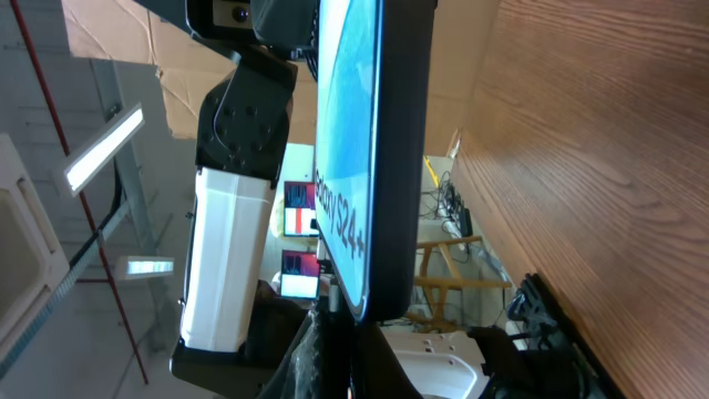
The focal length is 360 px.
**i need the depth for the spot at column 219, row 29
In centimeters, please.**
About 15.3 centimeters from the camera.

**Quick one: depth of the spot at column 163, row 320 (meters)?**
About 3.886 meters.

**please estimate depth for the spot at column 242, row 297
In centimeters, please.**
30.2 centimeters.

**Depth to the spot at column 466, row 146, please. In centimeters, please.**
Close to 83.6 centimeters.

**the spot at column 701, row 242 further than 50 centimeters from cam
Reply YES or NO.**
NO

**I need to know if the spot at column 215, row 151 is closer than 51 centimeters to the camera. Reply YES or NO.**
YES

